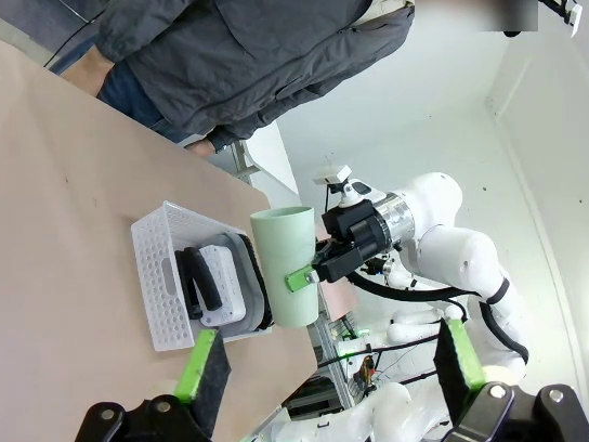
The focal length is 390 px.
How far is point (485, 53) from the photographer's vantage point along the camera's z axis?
2.931 metres

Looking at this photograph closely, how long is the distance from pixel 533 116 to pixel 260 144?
8.466 feet

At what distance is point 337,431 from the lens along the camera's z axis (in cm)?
94.4

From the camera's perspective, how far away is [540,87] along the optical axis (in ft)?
8.468

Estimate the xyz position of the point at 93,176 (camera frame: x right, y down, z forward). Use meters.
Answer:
(-0.288, -0.063, 0.510)

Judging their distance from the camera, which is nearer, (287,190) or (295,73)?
(295,73)

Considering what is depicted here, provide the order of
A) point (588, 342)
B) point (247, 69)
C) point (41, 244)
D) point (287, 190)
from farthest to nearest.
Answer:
1. point (588, 342)
2. point (287, 190)
3. point (247, 69)
4. point (41, 244)

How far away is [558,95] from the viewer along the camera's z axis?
238.2 centimetres

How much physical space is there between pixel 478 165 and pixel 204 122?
353.2 centimetres

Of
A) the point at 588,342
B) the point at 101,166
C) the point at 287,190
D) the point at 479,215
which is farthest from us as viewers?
the point at 479,215

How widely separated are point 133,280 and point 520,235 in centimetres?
372.2

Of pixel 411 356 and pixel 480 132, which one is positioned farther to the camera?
pixel 480 132

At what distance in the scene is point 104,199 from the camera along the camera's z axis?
519mm

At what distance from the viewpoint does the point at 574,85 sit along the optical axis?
83.53 inches

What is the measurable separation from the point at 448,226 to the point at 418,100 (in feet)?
10.758

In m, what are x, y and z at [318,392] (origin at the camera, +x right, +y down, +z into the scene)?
(0.168, 1.216, 2.601)

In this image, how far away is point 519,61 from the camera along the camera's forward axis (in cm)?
274.2

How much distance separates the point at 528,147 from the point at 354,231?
3387 mm

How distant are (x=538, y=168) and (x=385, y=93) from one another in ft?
5.143

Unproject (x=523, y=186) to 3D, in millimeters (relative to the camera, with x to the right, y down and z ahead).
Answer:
(2245, -327, 3395)

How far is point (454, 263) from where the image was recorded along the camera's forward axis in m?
0.555

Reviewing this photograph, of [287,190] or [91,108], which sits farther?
[287,190]

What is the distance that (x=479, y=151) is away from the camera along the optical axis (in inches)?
144.75
